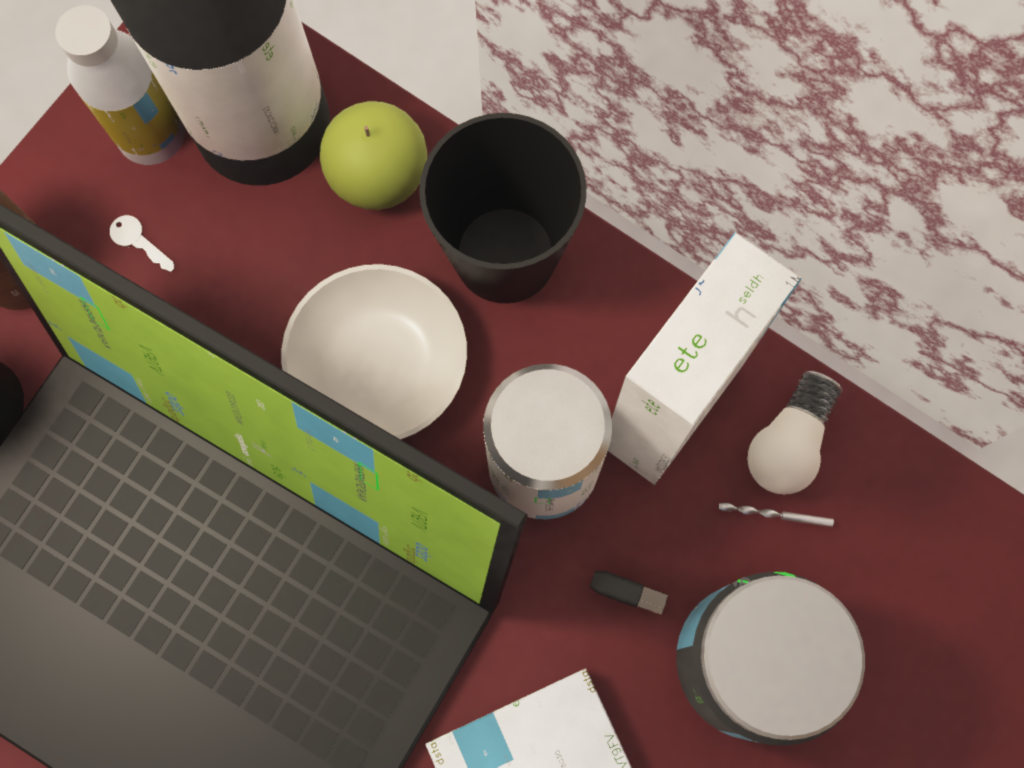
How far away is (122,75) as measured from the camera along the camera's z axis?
0.715m

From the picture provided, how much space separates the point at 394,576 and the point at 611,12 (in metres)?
0.720

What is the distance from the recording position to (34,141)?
0.816 metres

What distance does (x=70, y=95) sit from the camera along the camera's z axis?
0.824m

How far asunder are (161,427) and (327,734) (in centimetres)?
20.6

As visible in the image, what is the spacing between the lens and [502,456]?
2.106 ft

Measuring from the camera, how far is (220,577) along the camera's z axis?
0.738m

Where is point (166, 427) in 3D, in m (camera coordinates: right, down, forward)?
(-0.207, 0.026, 0.759)

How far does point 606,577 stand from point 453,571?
9.7 cm

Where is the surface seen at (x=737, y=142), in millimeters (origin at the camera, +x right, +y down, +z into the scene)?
(234, -251, 1317)

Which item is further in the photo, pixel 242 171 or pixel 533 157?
pixel 242 171

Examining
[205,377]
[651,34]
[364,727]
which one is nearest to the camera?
[205,377]

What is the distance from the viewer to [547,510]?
0.715 meters

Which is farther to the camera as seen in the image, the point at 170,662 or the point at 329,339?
the point at 329,339

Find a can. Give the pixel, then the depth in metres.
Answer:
[546,439], 0.644 metres

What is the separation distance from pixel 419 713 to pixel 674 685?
0.148 metres

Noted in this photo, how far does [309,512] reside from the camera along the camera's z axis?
2.449 ft

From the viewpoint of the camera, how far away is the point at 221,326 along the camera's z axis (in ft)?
2.579
